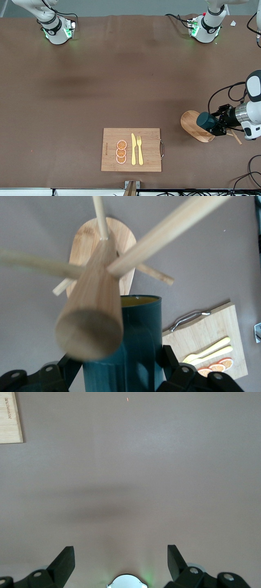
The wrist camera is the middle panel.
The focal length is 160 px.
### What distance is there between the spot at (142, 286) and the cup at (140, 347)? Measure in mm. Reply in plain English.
It comes to 266 mm.

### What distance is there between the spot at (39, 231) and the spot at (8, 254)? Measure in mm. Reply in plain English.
It comes to 266 mm.

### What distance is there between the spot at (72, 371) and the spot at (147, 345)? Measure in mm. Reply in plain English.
It comes to 67 mm.

